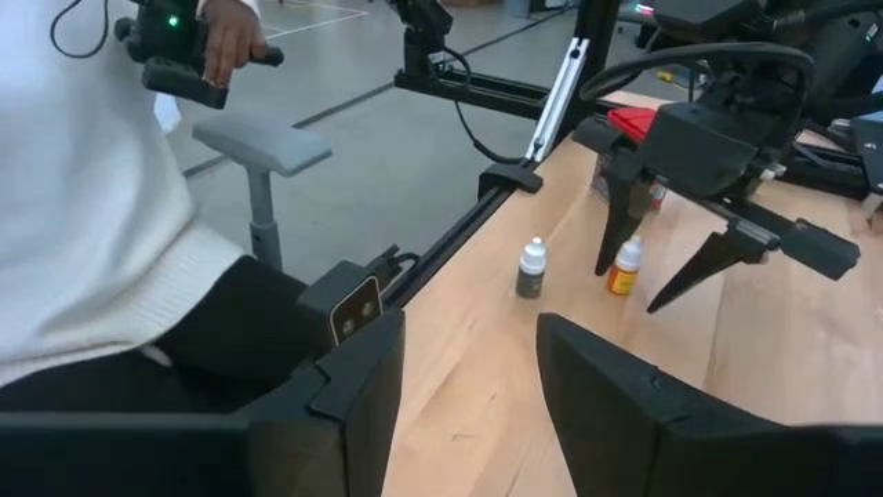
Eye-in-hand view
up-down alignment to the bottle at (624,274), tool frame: down 0.074 m
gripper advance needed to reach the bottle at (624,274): 0.203 m
